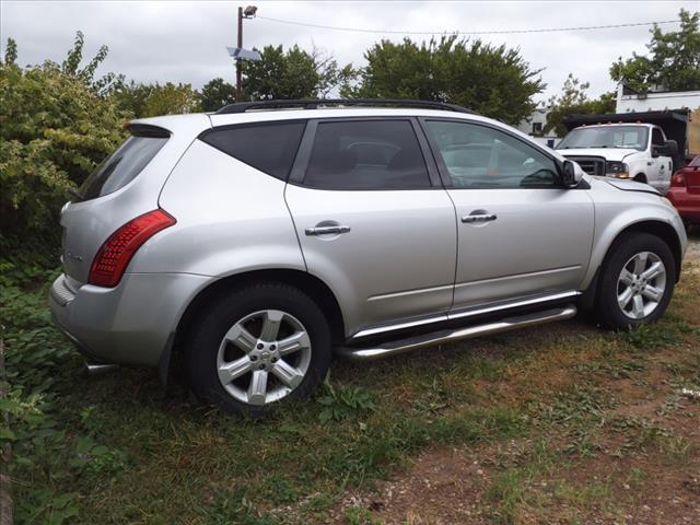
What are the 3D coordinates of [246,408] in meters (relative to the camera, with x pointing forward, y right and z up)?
(3.06, -0.52, -0.73)

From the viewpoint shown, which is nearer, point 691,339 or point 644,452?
point 644,452

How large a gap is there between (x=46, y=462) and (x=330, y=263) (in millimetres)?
1577

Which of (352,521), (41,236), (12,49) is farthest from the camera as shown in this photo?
(12,49)

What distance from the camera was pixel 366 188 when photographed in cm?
337

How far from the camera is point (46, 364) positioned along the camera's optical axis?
378 centimetres

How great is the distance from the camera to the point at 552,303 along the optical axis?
13.4 feet

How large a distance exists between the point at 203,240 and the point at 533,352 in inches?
93.7

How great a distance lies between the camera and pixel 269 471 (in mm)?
2740

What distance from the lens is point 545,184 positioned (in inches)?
158

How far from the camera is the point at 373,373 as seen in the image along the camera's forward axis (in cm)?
376

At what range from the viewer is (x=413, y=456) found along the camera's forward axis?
2.88m

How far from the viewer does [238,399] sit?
3.05 meters

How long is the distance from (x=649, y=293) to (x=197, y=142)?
3376 mm

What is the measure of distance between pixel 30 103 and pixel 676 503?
635 cm

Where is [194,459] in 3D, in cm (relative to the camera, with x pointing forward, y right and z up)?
(278, -71, -90)

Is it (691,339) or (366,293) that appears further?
(691,339)

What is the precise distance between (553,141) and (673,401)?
45.2 feet

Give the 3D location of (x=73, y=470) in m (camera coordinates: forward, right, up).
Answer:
(2.67, -1.21, -0.91)

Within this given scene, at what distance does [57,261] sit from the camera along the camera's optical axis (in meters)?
6.02

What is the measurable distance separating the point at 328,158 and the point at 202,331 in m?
1.17

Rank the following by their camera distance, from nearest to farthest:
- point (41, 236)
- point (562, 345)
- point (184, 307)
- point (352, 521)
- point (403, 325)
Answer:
point (352, 521) → point (184, 307) → point (403, 325) → point (562, 345) → point (41, 236)
